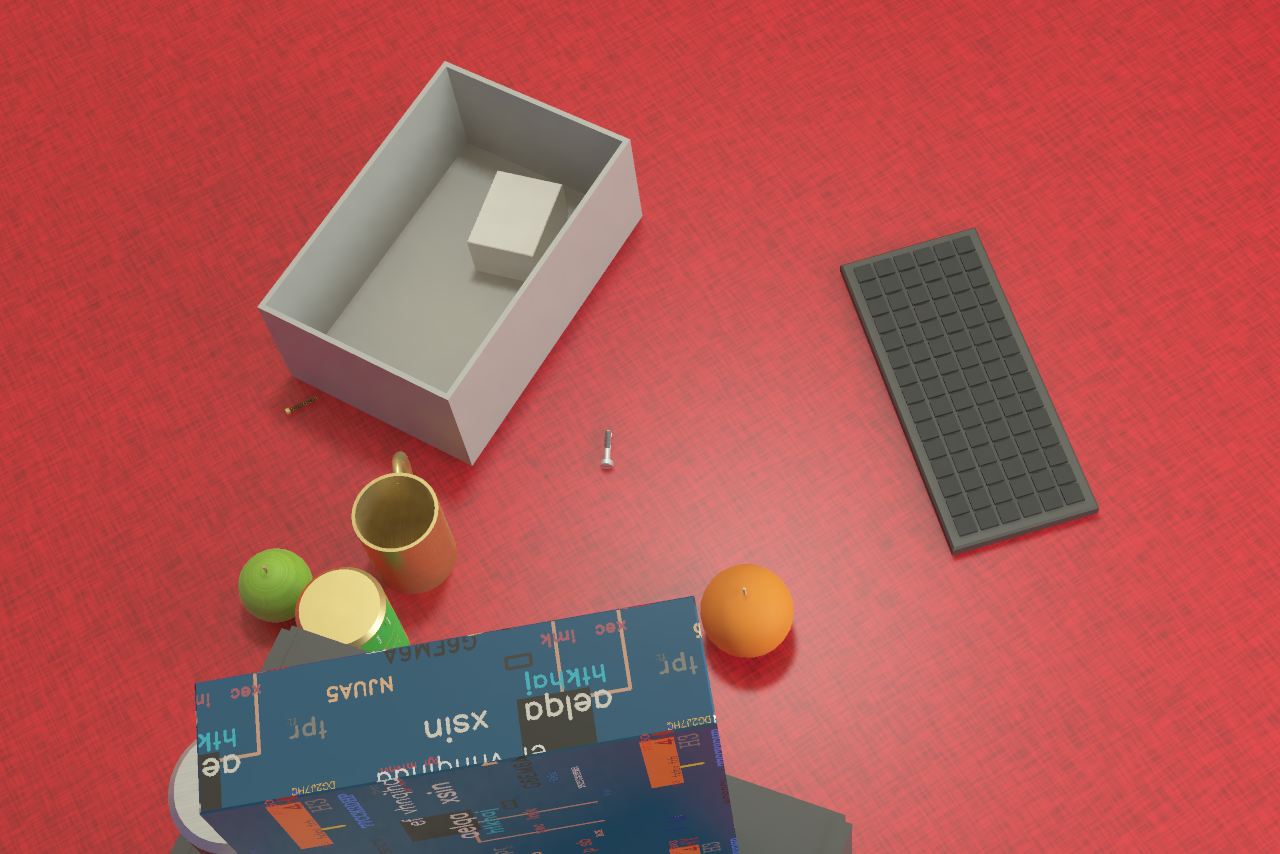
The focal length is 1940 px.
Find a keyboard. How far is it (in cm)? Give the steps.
Position in the image: (967, 392)
Opposite edges: (898, 417), (1035, 363)
Size in pixels = √((1035 − 898)² + (417 − 363)²) = 147 px
Physical size ≈ 13.1 cm
Depth = focal length × physical size ÷ size in pixels = 1940 × 13.1 ÷ 147 = 172.9 cm
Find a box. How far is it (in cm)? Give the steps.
Position in the image: (516, 225)
Opposite edges: (498, 274), (538, 179)
Size in pixels = √((538 − 498)² + (274 − 179)²) = 103 px
Physical size ≈ 9.6 cm
Depth = focal length × physical size ÷ size in pixels = 1940 × 9.6 ÷ 103 = 180.8 cm
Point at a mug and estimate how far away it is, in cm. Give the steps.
Position in the image: (401, 523)
Opposite edges: (377, 478), (433, 587)
Size in pixels = √((433 − 377)² + (587 − 478)²) = 123 px
Physical size ≈ 10.7 cm
Depth = focal length × physical size ÷ size in pixels = 1940 × 10.7 ÷ 123 = 168.8 cm
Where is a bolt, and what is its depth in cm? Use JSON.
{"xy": [607, 452], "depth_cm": 170.8}
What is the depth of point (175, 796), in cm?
92.8
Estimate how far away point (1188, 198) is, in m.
1.788
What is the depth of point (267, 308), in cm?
168.0
